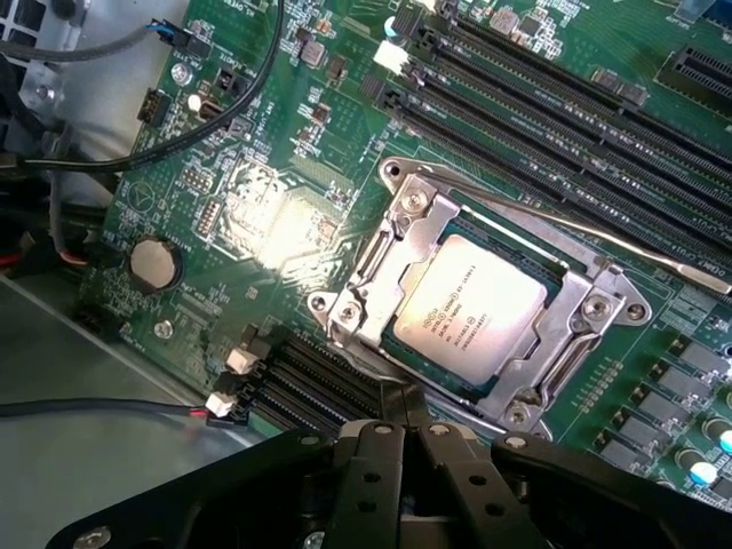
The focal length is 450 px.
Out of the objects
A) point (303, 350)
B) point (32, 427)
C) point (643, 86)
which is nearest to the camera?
point (643, 86)

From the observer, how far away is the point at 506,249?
150 mm

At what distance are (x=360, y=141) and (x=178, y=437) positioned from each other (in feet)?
0.45

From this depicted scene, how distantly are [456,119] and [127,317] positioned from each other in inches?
6.10

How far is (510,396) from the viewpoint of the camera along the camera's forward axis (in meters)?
0.15

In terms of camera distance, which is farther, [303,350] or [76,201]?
[76,201]

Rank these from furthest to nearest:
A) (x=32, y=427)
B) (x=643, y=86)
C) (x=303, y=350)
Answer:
1. (x=32, y=427)
2. (x=303, y=350)
3. (x=643, y=86)

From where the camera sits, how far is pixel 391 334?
16.2cm

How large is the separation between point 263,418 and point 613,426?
13.0cm

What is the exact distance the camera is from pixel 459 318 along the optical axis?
153 mm

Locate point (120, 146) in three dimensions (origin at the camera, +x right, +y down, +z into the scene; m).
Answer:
(-0.106, -0.058, 0.194)

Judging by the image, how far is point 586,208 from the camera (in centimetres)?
14.3

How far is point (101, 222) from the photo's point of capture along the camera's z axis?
0.20m

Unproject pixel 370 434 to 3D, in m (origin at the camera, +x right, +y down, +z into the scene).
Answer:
(0.001, 0.038, 0.111)

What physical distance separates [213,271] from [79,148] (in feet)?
0.29

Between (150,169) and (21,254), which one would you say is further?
(150,169)

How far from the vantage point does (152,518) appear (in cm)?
7.5

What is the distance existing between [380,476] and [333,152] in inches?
4.42

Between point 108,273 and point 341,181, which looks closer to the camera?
point 341,181

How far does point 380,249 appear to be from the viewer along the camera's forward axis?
15.7cm

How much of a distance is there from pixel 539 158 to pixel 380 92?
5.5cm

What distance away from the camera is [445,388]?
0.527 ft

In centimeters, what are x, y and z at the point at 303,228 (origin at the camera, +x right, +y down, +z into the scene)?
(-2.3, -1.9, 16.8)
